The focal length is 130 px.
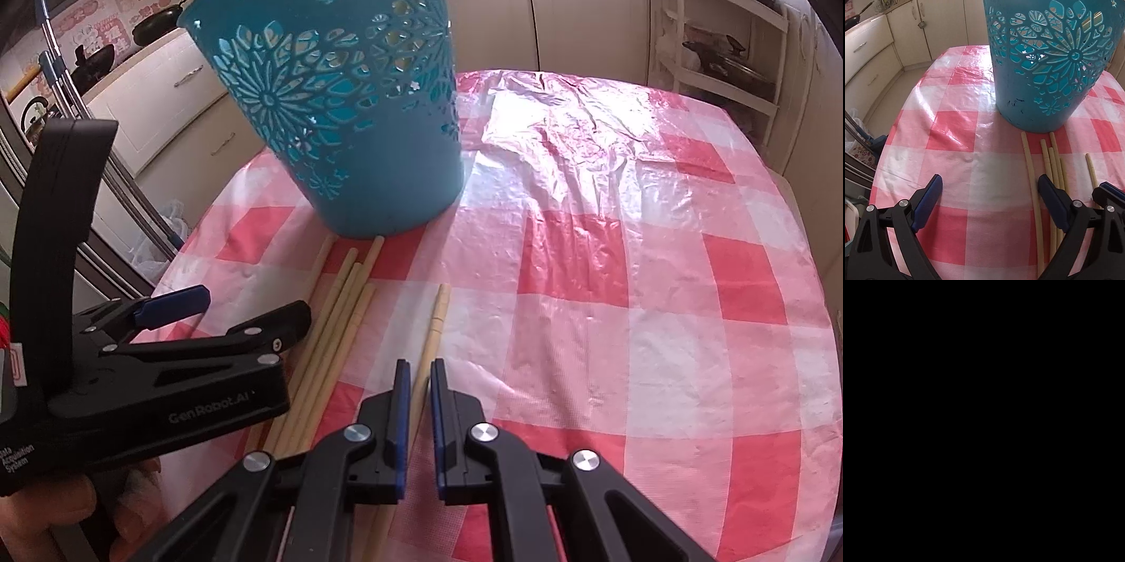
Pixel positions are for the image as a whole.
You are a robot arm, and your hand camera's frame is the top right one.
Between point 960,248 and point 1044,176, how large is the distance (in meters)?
0.098

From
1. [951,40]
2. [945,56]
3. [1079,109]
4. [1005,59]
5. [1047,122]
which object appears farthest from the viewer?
[951,40]

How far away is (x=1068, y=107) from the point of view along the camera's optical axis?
0.101 metres

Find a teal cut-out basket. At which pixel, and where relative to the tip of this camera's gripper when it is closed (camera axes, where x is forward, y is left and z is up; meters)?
[1044,75], offset (-0.054, -0.037, 0.079)

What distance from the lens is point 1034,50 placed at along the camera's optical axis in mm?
64

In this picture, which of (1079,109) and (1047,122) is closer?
(1047,122)

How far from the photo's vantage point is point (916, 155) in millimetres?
133

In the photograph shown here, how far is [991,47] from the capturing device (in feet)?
0.306

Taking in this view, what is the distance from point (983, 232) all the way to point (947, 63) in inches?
11.06

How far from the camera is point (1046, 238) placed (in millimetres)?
85

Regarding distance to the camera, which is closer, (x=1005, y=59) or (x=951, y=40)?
(x=1005, y=59)

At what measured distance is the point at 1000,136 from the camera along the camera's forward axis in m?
0.143

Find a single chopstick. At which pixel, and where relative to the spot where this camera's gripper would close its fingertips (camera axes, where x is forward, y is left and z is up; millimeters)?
(1090, 168), offset (-17, -116, 2)

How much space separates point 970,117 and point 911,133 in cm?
7.9

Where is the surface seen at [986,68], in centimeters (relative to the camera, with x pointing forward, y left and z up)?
(21.4, -0.1, 12.7)

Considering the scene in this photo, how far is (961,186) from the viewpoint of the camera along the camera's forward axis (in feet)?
0.380

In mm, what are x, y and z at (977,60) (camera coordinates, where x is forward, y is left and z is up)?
(232, 16, 160)

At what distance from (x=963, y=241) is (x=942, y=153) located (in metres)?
0.090

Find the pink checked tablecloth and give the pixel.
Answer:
[956, 133]

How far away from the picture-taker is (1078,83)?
73 mm
